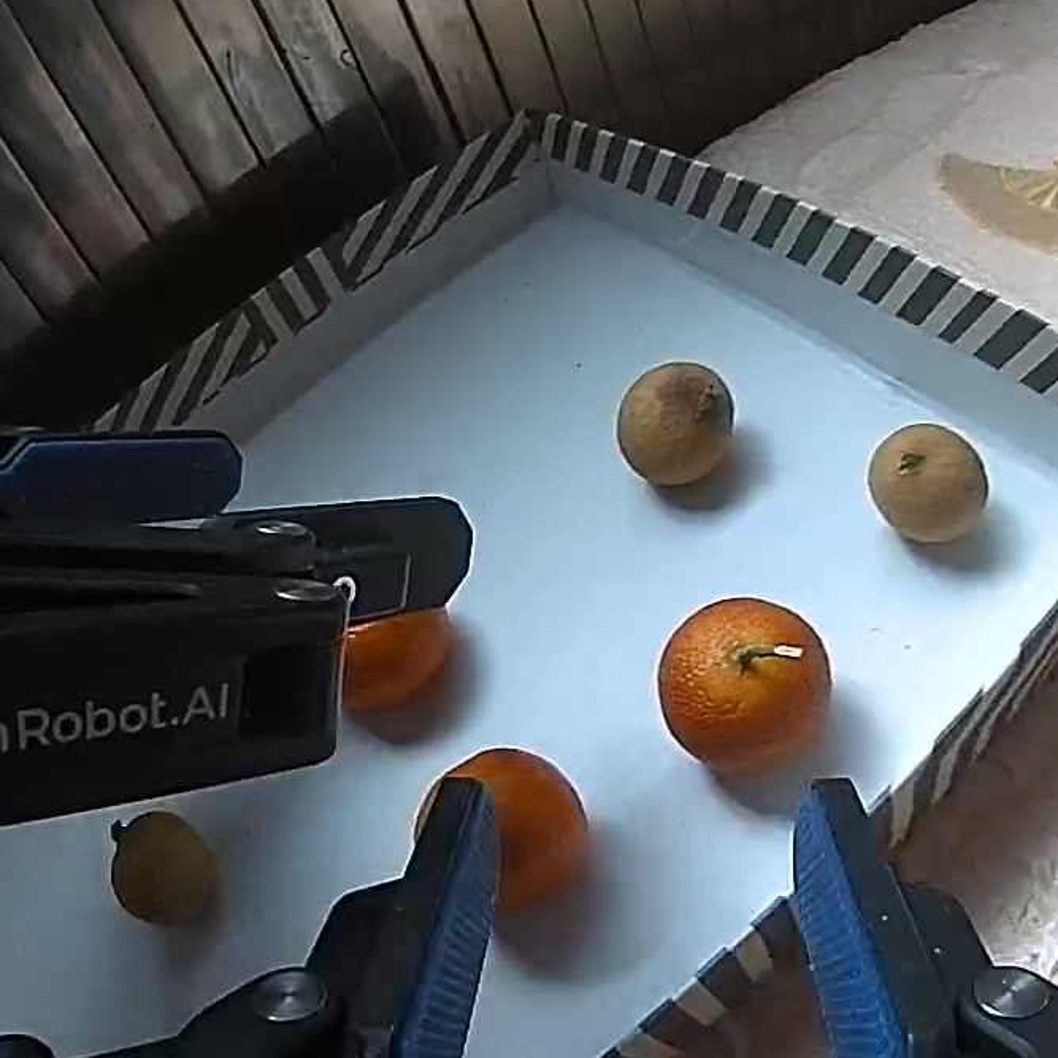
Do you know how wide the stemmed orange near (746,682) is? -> 3.1 centimeters
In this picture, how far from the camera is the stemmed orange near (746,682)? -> 16.3 centimeters
